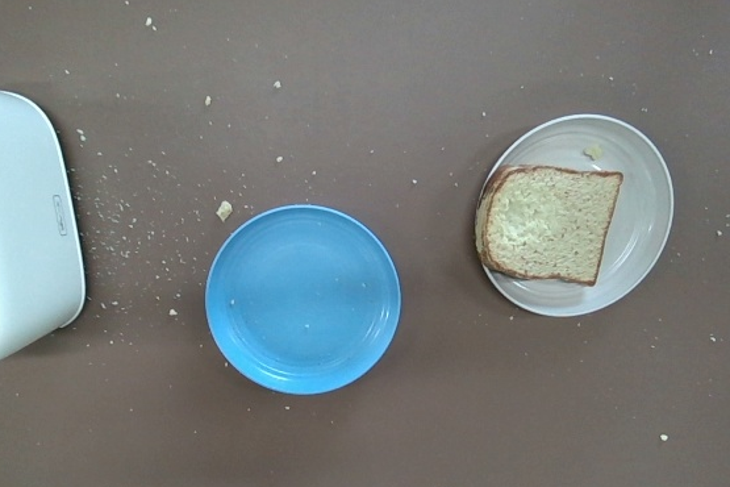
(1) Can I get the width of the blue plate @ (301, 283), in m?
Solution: 0.197
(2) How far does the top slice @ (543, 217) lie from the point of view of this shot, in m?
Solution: 0.487
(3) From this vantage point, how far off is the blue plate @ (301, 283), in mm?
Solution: 531
